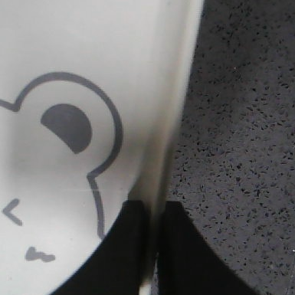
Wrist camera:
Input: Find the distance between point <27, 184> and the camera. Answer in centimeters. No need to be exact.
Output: 14 cm
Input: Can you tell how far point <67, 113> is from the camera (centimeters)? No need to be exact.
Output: 13 cm
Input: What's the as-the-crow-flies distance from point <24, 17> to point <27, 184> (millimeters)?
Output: 56 mm
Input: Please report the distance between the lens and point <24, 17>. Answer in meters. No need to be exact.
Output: 0.12 m
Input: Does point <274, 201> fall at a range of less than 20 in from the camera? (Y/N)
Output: Y
